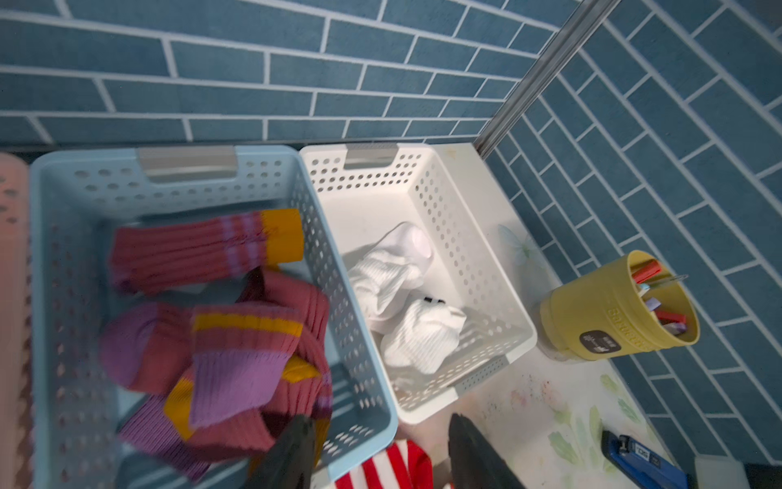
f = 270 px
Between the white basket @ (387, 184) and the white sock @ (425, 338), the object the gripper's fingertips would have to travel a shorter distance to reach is the white sock.
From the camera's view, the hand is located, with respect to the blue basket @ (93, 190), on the right.
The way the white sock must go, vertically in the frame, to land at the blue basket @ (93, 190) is up.
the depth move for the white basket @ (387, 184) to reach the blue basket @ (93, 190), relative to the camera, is closer
